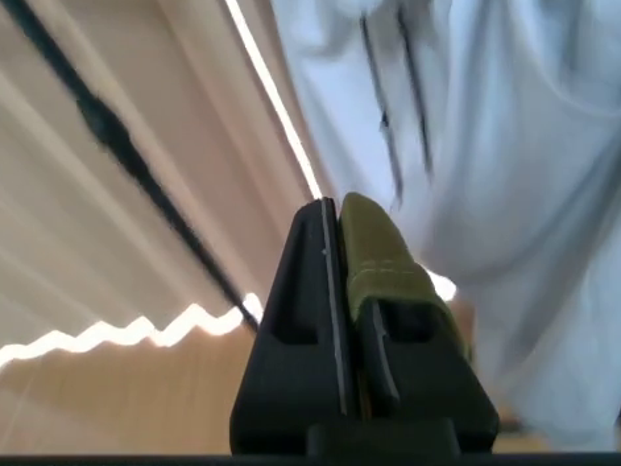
- How far is pixel x=12, y=334 from me, looking through this camera? Answer in cm.
- 135 cm
- How far does pixel x=165, y=310 lie from the point of view of this shot? Answer in cm.
- 128 cm
- Estimate the camera's range to pixel x=59, y=388. Answer in cm.
- 128 cm
